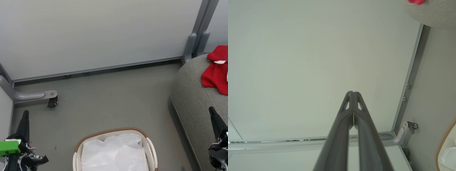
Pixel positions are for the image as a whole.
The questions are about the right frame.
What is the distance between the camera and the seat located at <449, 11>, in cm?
17.6 cm or so.

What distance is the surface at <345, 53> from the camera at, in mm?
It's roughly 618 mm from the lens.

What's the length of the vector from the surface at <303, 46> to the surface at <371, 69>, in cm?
About 38.0 cm, straight-line.

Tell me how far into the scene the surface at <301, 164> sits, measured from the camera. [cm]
69.6 cm.

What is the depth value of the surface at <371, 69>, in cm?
Close to 66.4 cm.

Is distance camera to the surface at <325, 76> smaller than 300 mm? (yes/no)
no

